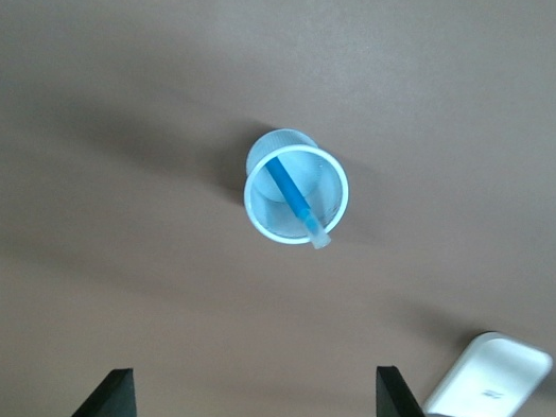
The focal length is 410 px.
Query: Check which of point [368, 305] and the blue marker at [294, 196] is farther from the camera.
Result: Point [368, 305], it's more distant.
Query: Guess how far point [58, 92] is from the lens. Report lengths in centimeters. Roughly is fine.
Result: The camera is 40 centimeters from point [58, 92].
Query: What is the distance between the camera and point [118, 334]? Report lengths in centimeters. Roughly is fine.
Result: Close to 50 centimeters.
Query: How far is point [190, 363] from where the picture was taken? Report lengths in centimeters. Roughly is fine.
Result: It's about 52 centimeters away.
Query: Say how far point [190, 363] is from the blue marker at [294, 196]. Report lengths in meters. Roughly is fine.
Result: Around 0.29 meters, point to point.
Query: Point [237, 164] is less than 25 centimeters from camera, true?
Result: no
